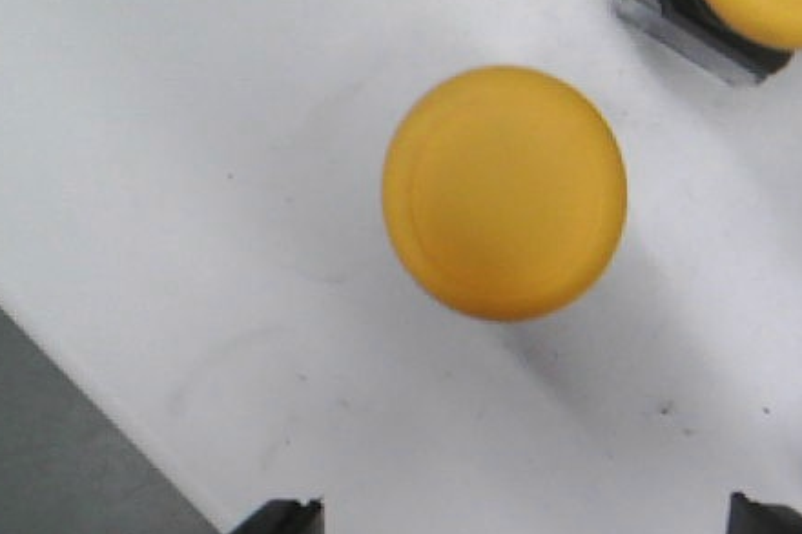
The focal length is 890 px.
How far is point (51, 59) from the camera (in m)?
0.199
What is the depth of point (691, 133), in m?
0.209
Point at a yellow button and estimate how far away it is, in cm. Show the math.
Position in the image: (502, 174)
Edge pixels: (504, 66), (504, 319)
Size in pixels = 319 - 66 = 253 px
Real size ≈ 3.8 cm
Depth = focal length * real size / size in pixels = 890 * 3.8 / 253 = 13.4 cm
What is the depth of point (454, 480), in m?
0.224
